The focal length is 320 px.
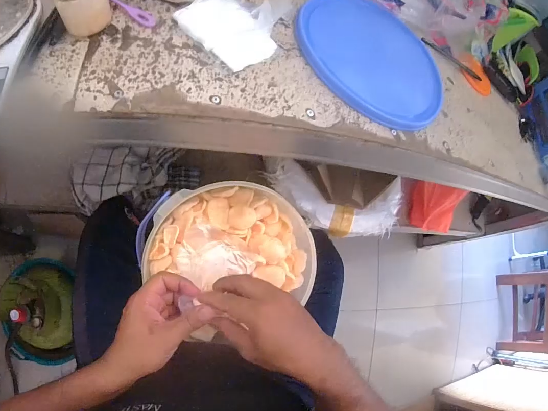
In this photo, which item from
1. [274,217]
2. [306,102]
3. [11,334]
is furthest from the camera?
[11,334]

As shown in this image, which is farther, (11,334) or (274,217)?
(11,334)

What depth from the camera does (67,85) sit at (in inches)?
10.70

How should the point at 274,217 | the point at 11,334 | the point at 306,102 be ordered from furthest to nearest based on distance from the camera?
the point at 11,334 → the point at 274,217 → the point at 306,102

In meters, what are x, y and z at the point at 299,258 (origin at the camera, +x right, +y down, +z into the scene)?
(0.040, 0.077, 0.469)

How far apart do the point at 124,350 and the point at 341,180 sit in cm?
50.7

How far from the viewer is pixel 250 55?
13.02 inches

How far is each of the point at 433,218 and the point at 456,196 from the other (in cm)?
9.2

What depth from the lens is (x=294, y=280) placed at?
0.463 m

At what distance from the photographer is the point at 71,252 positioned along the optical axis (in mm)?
619

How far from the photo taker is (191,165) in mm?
704

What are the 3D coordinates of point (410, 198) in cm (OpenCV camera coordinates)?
(38.6, -2.4, 82.3)

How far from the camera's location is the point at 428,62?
42.6 centimetres

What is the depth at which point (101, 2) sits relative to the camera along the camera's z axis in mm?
261

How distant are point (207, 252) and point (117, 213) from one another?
0.941ft

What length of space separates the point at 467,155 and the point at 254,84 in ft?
1.110

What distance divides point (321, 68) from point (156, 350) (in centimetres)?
36.6

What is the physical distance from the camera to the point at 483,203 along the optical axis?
91.7 centimetres

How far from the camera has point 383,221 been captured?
2.211 feet

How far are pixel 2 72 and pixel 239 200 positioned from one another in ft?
1.207

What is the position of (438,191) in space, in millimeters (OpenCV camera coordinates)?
(453, -44, 778)
